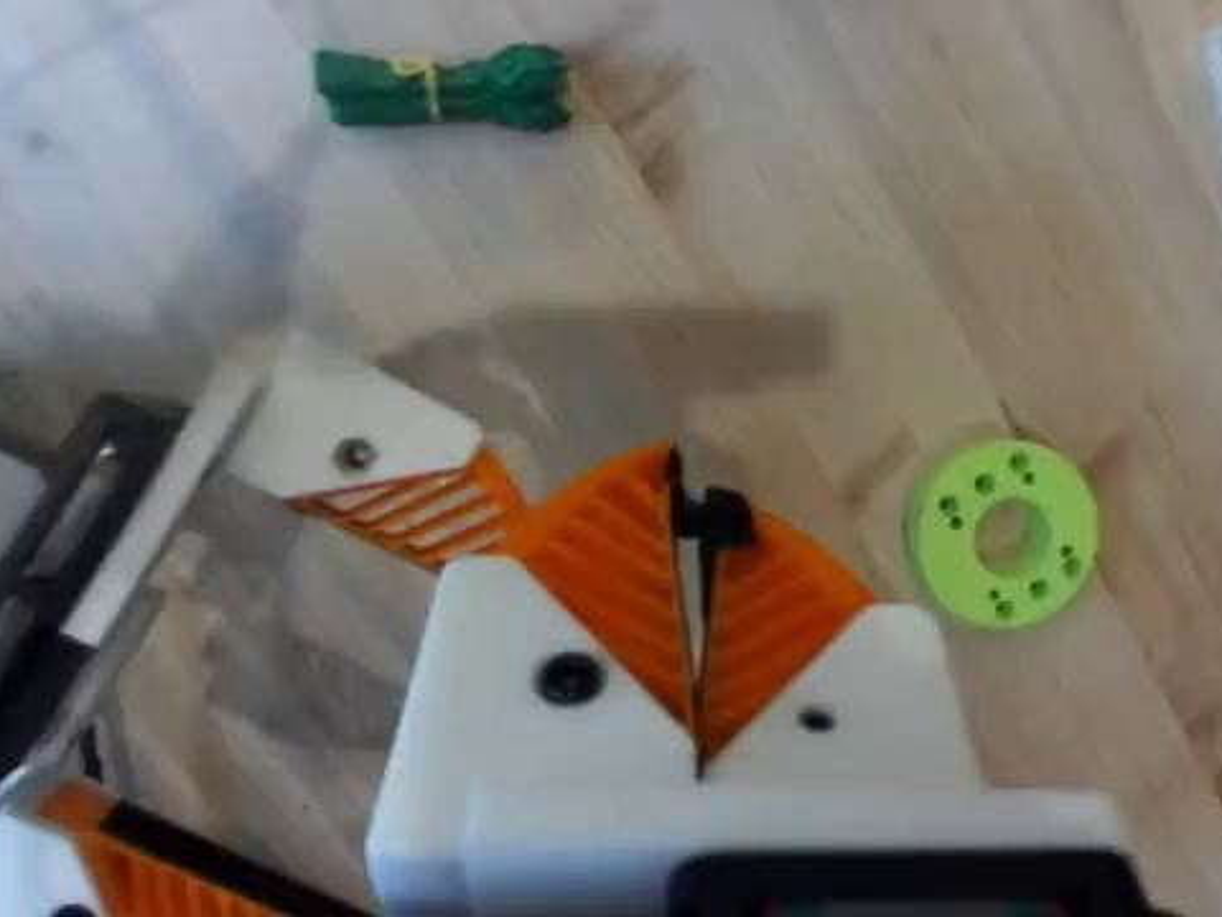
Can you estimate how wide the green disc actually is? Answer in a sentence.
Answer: Width-wise, the green disc comes in at 9.2 cm.
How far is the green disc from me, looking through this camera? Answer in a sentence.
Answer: The estimated depth of the green disc from the camera is 43.1 cm.
